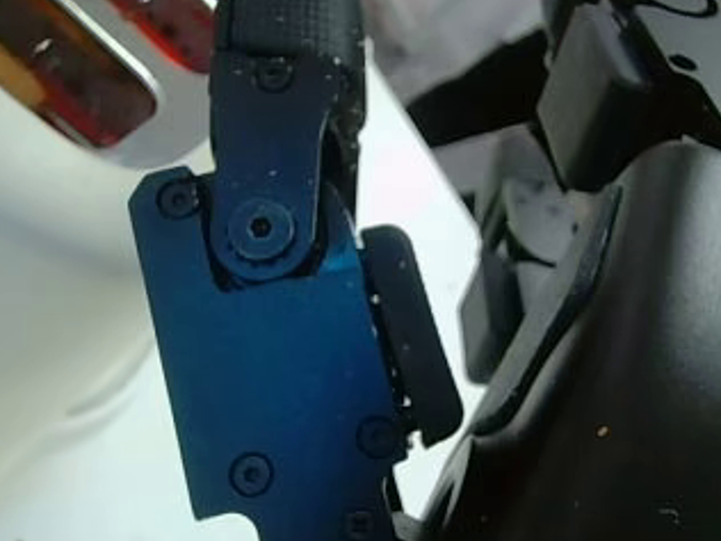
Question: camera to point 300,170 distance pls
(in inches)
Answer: 3.0

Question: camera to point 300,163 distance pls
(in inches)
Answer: 3.0

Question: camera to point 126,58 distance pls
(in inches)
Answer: 6.0

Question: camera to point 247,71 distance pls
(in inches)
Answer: 3.1

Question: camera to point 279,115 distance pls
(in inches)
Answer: 3.0

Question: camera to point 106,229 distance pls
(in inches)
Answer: 5.0

